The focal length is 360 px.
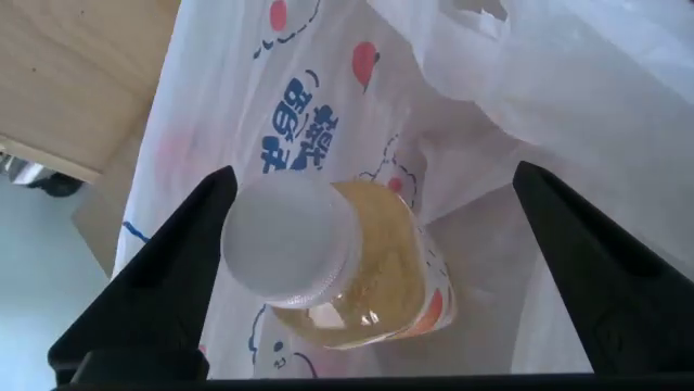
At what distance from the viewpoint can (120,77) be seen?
1.406 feet

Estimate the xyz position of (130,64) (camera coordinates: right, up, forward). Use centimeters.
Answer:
(-26.0, 15.7, 42.8)

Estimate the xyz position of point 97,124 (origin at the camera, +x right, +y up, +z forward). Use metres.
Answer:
(-0.310, 0.087, 0.440)

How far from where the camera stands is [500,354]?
0.675ft

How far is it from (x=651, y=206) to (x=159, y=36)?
502mm

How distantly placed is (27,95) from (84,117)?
5.5 cm

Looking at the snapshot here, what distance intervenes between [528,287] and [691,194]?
9.7 cm

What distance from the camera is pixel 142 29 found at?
0.42 metres

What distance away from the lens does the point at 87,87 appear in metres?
0.41

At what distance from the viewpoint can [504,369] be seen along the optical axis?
20.5 cm

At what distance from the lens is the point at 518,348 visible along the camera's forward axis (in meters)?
0.20

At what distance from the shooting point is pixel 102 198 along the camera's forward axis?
15.29 inches

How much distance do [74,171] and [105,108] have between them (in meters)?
0.10

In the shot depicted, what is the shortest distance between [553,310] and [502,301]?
0.090ft

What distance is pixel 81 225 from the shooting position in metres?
0.38

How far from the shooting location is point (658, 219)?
0.632 ft

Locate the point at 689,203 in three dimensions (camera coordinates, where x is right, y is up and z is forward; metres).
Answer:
(0.185, -0.005, 0.189)
